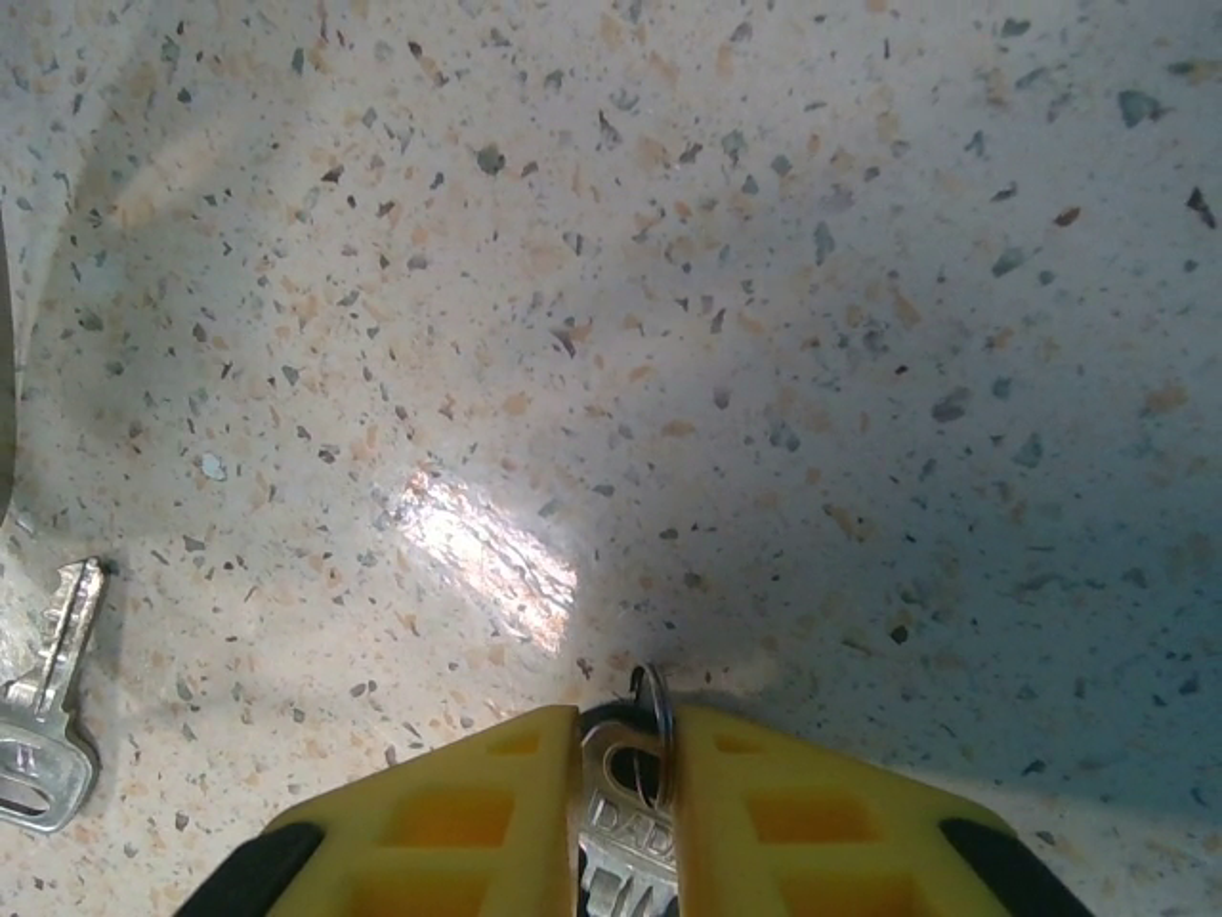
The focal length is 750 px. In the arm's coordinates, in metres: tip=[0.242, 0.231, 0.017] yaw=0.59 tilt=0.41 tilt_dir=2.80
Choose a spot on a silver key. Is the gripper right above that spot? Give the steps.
Silver key: pixel (48, 765)
Spot straight below the gripper: (636, 721)
Gap right in the picture ≈ -0.107 m
Gap up in the picture ≈ -0.021 m
Picture right, in the arm's axes = (cos(yaw), sin(yaw)) = (cos(0.59), sin(0.59)) = (0.831, 0.556)
Picture up, in the arm's axes = (-sin(yaw), cos(yaw)) = (-0.556, 0.831)
Move = gap right × picture right + gap up × picture up = -0.107 × (0.831, 0.556) + (-0.021) × (-0.556, 0.831) = (-0.077, -0.077) m
Target = tip + move = (0.242, 0.231) + (-0.077, -0.077) = (0.165, 0.154) m
Length of the move = √((-0.077)² + (-0.077)²) = 0.109 m
Lined up (within 0.02 m)? 0.109 ≥ 0.02, so no
